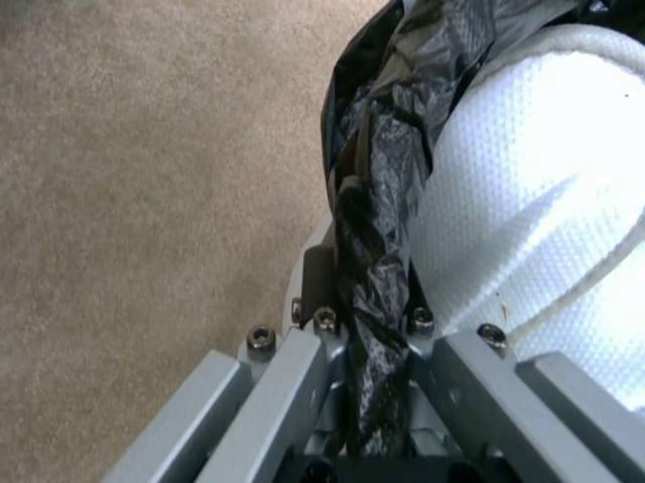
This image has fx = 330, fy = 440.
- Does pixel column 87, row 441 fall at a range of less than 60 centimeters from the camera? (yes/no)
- Yes
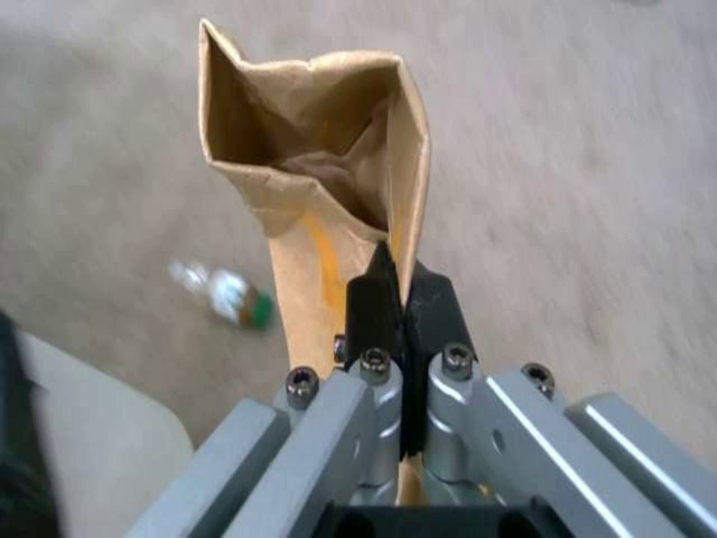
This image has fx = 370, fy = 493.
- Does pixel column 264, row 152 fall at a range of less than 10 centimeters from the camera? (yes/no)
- No
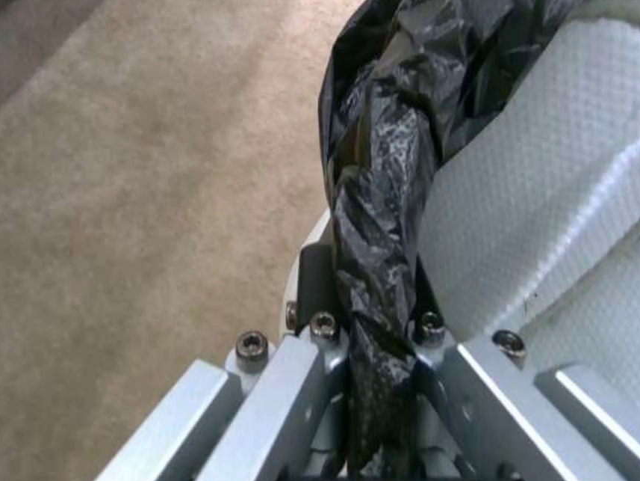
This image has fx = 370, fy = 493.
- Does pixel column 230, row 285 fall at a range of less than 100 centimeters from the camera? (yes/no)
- Yes
